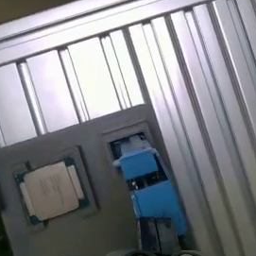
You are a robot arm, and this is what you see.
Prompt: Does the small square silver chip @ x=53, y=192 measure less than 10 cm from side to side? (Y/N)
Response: Y

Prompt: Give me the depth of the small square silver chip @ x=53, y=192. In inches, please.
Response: 12.0 in

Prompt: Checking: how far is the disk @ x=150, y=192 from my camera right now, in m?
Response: 0.169 m

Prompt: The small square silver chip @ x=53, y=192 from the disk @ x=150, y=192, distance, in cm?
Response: 15.9 cm

